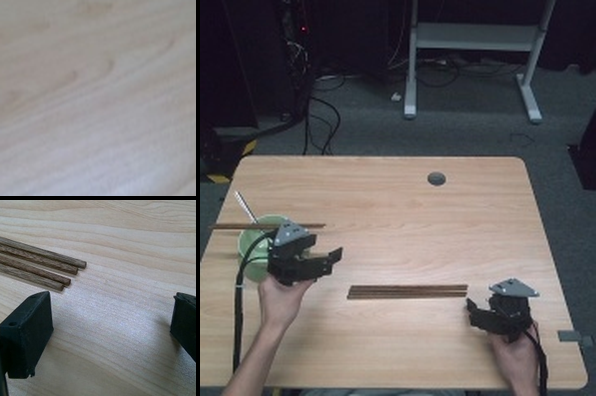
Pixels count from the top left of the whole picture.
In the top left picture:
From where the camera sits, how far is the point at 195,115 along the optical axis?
11.78 inches

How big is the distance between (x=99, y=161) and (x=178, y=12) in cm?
19.4

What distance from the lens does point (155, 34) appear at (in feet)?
1.18

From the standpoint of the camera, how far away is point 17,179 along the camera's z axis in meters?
0.23

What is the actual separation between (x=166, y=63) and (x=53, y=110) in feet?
0.35

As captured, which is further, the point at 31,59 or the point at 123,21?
the point at 123,21

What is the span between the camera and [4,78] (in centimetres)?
28.4

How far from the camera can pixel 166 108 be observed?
29.8cm

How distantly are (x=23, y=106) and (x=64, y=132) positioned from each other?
0.03 metres

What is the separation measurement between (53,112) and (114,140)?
0.04 m

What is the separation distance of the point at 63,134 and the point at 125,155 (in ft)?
0.14

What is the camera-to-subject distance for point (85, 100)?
286 millimetres

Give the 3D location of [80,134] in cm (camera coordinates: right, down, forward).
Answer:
(-1.2, 2.4, 26.3)

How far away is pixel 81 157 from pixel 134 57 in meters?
0.11

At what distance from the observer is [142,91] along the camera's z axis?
0.30 meters

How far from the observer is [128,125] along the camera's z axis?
0.28 metres

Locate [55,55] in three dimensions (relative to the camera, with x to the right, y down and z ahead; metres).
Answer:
(-0.033, -0.031, 0.313)

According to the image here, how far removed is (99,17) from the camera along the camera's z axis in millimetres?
359

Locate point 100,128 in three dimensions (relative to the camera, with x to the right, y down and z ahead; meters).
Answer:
(0.001, 0.021, 0.271)
